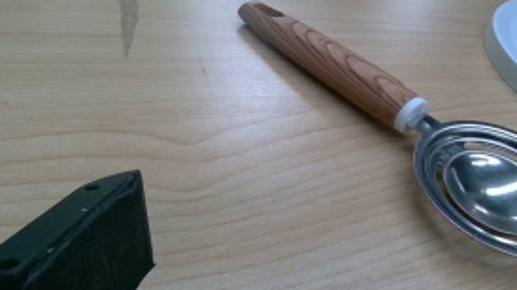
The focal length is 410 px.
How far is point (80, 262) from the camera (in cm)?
6.6
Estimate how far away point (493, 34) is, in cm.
26.3
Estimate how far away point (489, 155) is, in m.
0.17
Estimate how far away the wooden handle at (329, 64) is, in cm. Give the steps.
Physical size ≈ 1.9 cm
Edges: (320, 79), (342, 46)
Size in the image = sqrt((342 - 320)^2 + (79 - 46)^2) = 40 px
Depth = focal length * physical size / size in the image = 410 * 1.9 / 40 = 19.5 cm
